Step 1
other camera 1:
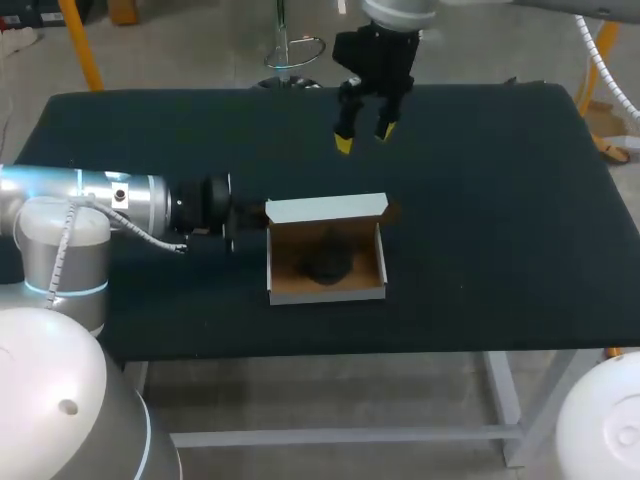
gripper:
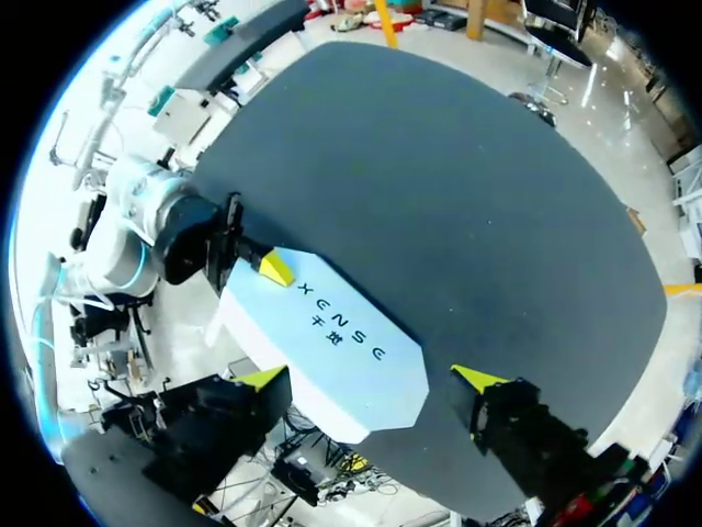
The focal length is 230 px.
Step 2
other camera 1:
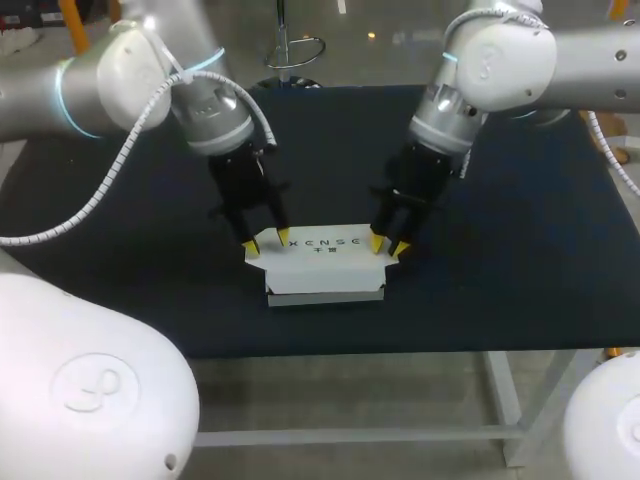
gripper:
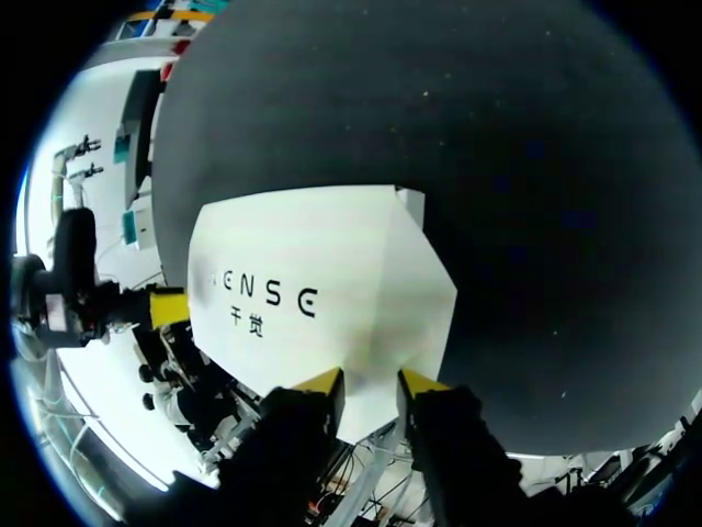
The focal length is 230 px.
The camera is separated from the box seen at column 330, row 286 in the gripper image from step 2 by 0.121 m.
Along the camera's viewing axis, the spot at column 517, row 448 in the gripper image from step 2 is 0.150 m out.
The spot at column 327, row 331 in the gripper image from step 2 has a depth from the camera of 0.125 m.
